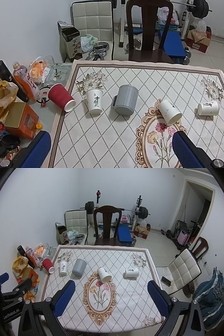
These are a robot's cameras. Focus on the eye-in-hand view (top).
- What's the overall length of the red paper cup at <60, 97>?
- Looks like 131 mm.
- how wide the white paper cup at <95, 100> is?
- 61 mm or so.
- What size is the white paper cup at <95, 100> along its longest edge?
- My estimate is 107 mm.
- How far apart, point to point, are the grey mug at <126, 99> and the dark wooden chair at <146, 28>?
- Approximately 924 mm.
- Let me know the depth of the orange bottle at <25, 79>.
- Roughly 543 mm.
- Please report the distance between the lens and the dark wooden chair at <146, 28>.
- Approximately 1224 mm.
